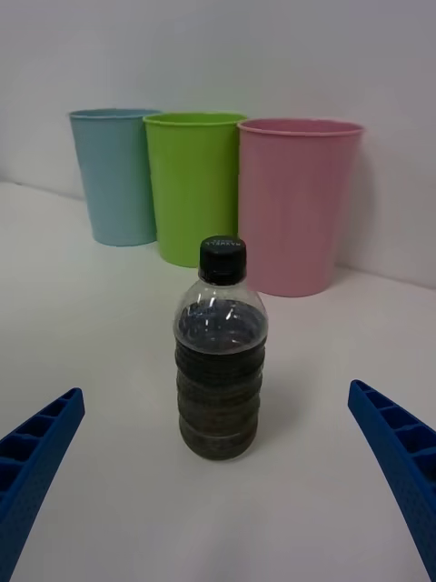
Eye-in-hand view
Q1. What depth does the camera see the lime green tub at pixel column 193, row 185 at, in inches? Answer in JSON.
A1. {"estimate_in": 21.0}

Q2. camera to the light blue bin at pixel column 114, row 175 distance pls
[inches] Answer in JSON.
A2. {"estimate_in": 23.9}

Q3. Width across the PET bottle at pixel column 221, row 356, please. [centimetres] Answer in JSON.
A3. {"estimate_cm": 6.4}

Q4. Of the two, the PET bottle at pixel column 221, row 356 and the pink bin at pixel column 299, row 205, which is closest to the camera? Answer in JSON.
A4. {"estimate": "PET bottle"}

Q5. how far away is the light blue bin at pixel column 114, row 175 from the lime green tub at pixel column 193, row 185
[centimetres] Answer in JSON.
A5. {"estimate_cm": 16.2}

